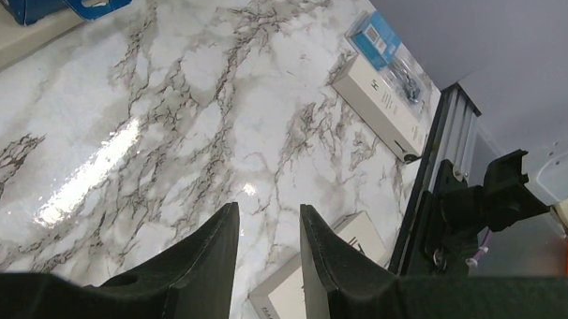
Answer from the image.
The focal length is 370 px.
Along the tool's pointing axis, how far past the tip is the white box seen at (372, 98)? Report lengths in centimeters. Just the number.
31.2
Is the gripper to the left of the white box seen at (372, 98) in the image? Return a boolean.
true
